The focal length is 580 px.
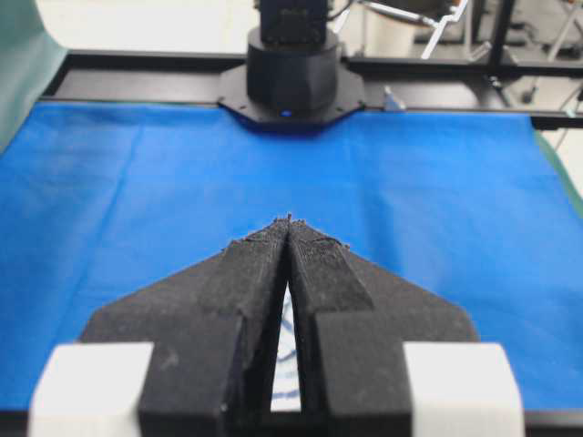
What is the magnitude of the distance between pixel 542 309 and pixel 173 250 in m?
0.36

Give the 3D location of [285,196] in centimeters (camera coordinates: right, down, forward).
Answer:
(0.5, -2.2, 68.5)

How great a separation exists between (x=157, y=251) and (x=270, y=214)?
0.442 ft

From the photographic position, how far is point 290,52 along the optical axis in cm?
74.7

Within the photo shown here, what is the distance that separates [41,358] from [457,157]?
547 mm

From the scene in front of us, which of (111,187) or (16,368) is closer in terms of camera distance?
(16,368)

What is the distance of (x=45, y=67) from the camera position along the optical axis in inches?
34.78

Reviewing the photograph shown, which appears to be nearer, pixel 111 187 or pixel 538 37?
pixel 111 187

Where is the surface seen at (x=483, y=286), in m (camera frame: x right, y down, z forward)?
(0.193, 0.068, 0.552)

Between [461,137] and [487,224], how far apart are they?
0.19m

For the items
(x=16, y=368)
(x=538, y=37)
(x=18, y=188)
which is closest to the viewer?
(x=16, y=368)

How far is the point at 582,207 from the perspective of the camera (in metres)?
0.67

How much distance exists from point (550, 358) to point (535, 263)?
0.13 metres

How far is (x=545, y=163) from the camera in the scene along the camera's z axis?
2.462 feet

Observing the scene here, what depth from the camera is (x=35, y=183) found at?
0.69 meters

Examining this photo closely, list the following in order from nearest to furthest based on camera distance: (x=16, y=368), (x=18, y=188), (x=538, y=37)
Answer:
(x=16, y=368)
(x=18, y=188)
(x=538, y=37)

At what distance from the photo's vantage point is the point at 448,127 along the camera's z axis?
0.80 m

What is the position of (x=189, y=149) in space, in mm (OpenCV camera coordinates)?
(-119, -85, 758)

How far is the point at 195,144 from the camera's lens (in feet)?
2.52

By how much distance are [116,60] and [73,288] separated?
0.51 m

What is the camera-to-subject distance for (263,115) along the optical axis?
77.9 cm

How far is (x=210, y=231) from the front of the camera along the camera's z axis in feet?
2.04

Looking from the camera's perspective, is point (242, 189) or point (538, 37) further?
point (538, 37)
